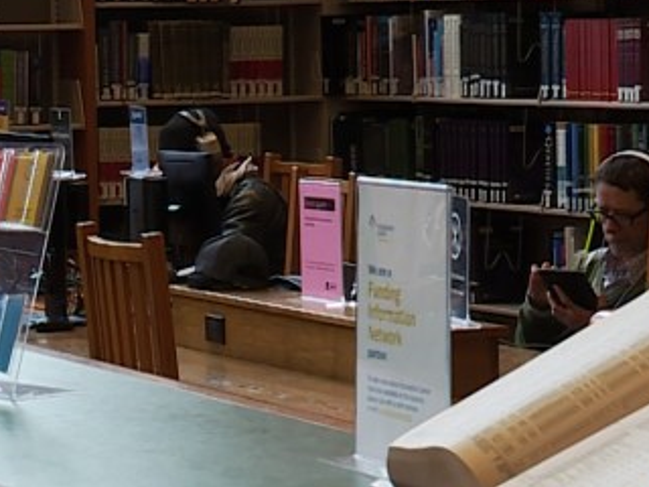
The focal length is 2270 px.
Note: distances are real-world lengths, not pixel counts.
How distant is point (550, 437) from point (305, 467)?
1.92 feet

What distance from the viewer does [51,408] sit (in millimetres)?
2348

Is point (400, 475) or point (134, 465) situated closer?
point (400, 475)

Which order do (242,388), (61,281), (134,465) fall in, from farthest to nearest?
(61,281) > (242,388) > (134,465)

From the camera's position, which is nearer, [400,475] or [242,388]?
[400,475]

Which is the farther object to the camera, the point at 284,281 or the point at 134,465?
the point at 284,281

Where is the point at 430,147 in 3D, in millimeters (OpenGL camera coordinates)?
(438, 397, -9390)

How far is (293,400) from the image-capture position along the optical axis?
5403 mm

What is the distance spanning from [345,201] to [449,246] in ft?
16.7

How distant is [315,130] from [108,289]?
508 centimetres

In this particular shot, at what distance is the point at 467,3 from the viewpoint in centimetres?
929

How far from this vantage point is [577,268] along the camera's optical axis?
5.99 metres

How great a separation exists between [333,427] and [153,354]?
2.75 metres

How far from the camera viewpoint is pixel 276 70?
10001 millimetres

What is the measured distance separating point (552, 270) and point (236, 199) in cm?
168

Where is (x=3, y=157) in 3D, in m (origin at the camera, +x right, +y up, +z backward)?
(-0.37, 0.10, -2.57)

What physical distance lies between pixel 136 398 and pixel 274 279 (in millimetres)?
4271

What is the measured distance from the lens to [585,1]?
8.75 metres

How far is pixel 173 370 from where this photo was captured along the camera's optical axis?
16.0 ft

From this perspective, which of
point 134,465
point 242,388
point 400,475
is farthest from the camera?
point 242,388

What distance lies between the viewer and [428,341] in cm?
189

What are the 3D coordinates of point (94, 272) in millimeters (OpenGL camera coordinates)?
(-527, -68, -5191)

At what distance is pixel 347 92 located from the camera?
983 centimetres
